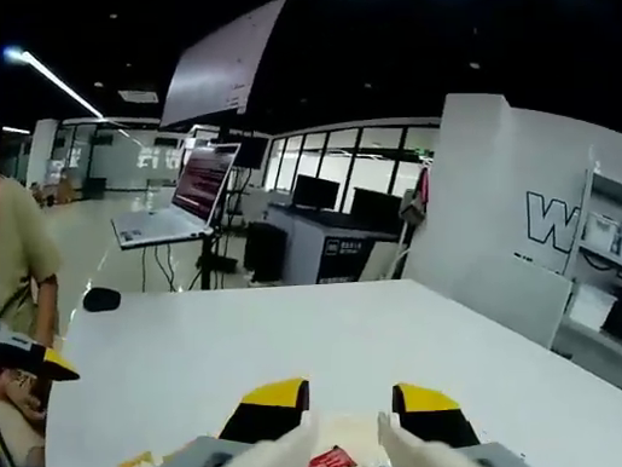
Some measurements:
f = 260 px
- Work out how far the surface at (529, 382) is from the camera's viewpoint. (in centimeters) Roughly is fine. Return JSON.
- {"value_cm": 36}
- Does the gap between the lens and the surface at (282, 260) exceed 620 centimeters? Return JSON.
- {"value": false}
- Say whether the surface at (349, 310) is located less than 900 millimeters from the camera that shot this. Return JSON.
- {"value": true}
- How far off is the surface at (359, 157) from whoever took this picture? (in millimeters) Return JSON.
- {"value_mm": 4337}
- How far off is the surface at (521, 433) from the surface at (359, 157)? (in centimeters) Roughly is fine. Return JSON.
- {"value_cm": 448}
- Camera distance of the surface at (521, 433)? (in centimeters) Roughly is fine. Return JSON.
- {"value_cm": 22}
